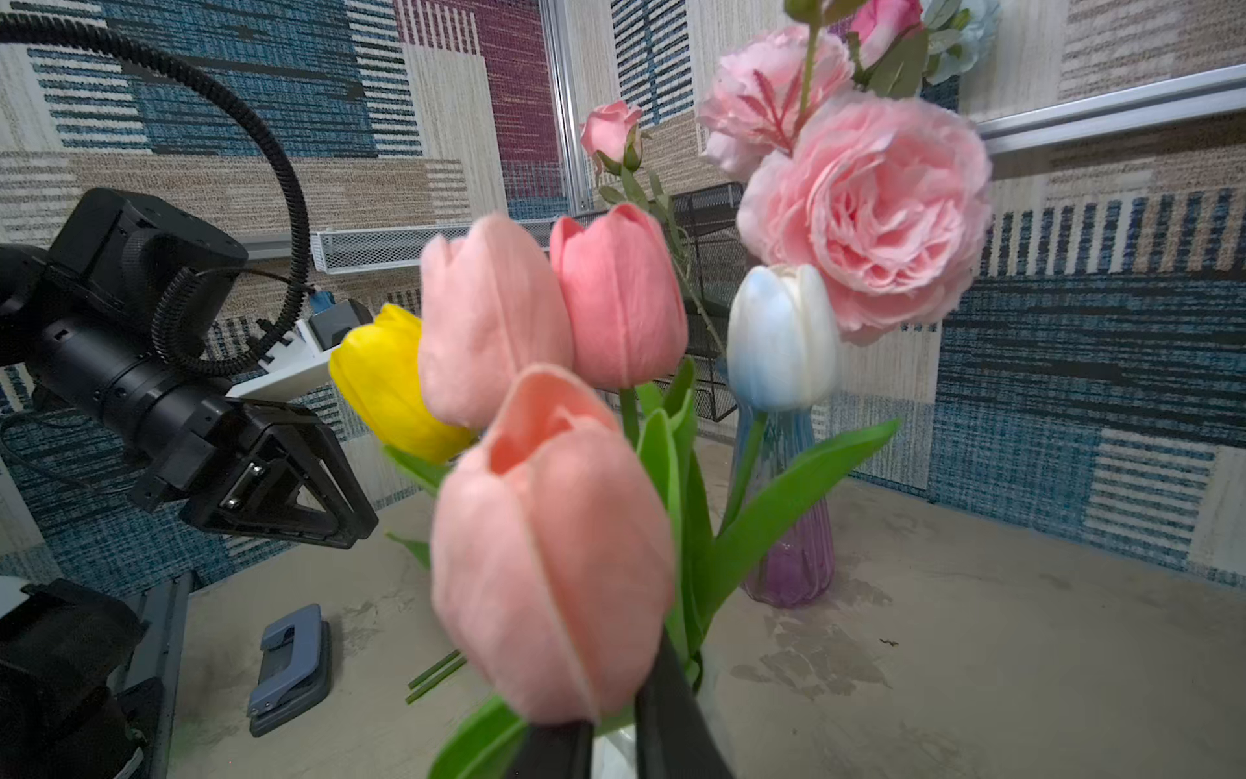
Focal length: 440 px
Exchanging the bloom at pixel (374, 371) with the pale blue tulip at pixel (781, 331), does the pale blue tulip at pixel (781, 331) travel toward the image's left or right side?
left
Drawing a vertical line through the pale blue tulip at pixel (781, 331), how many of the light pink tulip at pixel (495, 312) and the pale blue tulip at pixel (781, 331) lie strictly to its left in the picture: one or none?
one
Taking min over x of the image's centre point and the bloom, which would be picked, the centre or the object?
the object
